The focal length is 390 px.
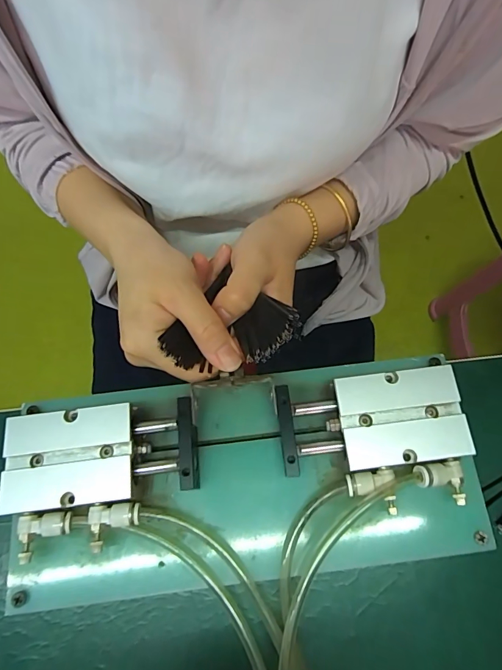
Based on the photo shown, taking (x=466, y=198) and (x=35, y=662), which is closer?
(x=35, y=662)

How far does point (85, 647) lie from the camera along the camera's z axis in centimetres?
21.6

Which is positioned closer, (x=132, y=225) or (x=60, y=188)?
(x=132, y=225)

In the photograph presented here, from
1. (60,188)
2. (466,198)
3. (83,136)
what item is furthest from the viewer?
(466,198)

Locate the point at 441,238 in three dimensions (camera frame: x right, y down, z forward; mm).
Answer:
(559, -275, 1126)

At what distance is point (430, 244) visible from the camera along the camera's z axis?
3.754 feet

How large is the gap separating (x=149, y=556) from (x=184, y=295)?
0.153 metres

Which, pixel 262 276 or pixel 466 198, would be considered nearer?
pixel 262 276

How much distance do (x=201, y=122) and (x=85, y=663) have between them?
1.054 feet

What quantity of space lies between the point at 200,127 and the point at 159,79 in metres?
0.032

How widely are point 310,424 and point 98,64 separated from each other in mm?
240

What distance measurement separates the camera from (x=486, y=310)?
1.111m

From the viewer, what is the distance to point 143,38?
211mm

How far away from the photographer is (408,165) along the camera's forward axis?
0.345 m

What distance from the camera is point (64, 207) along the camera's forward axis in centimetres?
32.9

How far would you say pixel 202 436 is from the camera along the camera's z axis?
0.793 feet

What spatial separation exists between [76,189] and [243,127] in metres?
0.153

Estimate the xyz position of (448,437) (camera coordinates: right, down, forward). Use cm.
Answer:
(11.5, 6.0, 21.7)

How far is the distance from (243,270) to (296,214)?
0.265 ft

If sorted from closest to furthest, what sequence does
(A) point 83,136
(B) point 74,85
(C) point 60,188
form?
(B) point 74,85 → (A) point 83,136 → (C) point 60,188

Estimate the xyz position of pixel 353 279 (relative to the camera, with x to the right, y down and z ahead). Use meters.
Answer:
(0.122, -0.063, 0.456)

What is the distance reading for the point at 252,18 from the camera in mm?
203

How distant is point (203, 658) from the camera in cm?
21.5
